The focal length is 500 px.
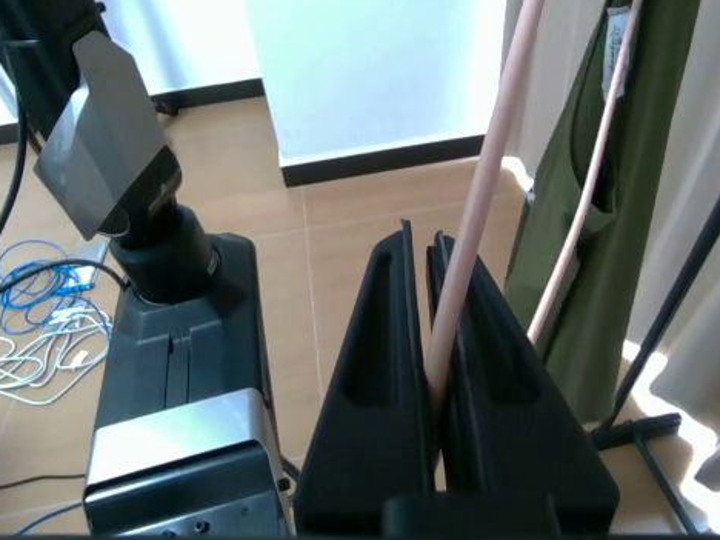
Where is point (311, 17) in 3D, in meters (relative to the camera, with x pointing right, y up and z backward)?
(-0.147, 0.775, -1.530)

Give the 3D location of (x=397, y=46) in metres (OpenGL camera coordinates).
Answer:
(0.126, 0.736, -1.631)

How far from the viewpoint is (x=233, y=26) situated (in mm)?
2264

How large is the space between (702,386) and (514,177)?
34.68 inches

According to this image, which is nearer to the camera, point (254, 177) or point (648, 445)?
point (648, 445)

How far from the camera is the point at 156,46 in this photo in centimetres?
229.2

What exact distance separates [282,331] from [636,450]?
92.5 cm

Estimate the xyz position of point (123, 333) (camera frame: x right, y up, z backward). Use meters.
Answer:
(-0.229, -0.062, -0.494)

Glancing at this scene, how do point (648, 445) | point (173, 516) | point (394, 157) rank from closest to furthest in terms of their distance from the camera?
1. point (173, 516)
2. point (648, 445)
3. point (394, 157)

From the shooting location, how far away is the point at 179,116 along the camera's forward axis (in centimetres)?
247.7

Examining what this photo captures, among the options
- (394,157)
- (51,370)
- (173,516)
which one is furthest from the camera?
(394,157)

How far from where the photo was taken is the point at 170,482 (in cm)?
38.6

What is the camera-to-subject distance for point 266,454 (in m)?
0.393

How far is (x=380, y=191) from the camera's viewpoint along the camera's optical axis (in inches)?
70.54

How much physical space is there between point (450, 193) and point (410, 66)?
451 mm

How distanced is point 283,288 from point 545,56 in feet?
3.154

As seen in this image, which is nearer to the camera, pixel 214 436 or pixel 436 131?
pixel 214 436

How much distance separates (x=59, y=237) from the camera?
1.808 meters

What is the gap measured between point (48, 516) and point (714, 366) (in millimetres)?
1448

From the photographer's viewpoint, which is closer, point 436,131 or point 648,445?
point 648,445

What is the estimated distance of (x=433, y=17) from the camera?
1576 millimetres

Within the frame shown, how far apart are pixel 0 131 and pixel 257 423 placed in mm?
2611

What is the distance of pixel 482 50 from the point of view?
167.1 centimetres
